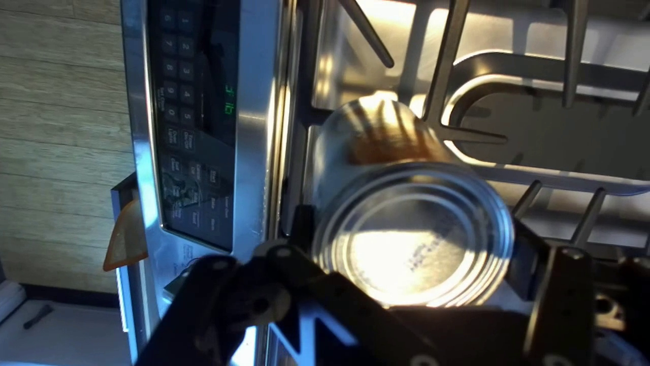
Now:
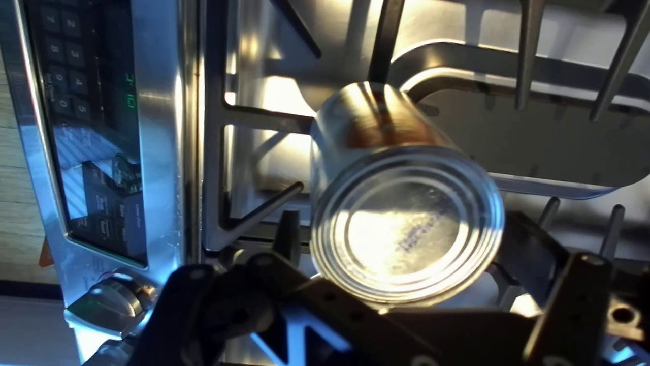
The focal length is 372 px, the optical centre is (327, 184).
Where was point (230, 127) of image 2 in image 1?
[315, 125]
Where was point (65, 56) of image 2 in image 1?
[178, 72]
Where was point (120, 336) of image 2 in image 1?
hidden
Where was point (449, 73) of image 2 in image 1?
[498, 79]
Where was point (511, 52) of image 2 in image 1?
[555, 59]
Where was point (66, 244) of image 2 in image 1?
[161, 234]
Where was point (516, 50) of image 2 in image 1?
[561, 57]
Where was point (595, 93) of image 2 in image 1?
[636, 94]
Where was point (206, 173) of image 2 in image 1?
[291, 167]
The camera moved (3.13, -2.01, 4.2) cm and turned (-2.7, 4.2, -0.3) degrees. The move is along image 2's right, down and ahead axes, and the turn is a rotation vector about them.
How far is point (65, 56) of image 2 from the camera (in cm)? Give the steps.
In image 1: (178, 72)
Lens distortion: small
Without the rotation = (178, 72) rotated by (2.7, -4.2, 0.3) degrees = (143, 48)
Shift in x = 143 - 65 = 78 px
Pixels from centre = 143 - 327 = -184 px
Depth = (focal length · move right - pixels from centre · move ahead) / shift = (372 · 3.13 - (-184) · 4.2) / 78 = (1164.36 - (-772.8)) / 78 = 1937.16 / 78 = 24.8 cm
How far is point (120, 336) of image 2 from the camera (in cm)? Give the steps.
In image 1: hidden, so can't triangulate
Depth by eye ≈ 30.0 cm
